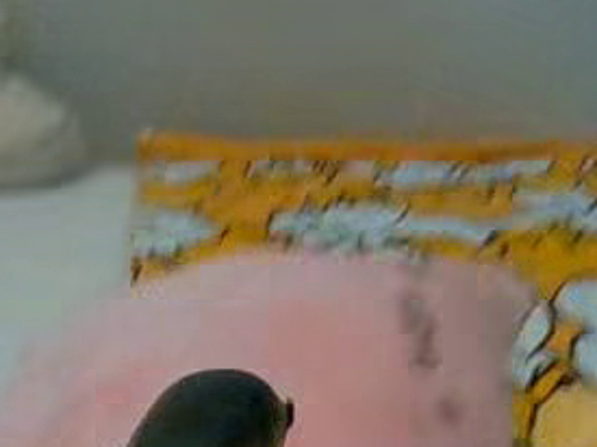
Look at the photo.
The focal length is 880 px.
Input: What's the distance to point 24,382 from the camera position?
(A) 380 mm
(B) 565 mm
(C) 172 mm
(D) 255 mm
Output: A
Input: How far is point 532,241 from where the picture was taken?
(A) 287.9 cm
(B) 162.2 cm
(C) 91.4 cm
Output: C
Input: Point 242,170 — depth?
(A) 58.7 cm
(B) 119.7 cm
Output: B
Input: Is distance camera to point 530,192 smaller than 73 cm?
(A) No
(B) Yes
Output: A
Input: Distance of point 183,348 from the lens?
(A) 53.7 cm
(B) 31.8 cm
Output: B
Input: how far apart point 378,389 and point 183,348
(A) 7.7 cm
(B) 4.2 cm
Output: A
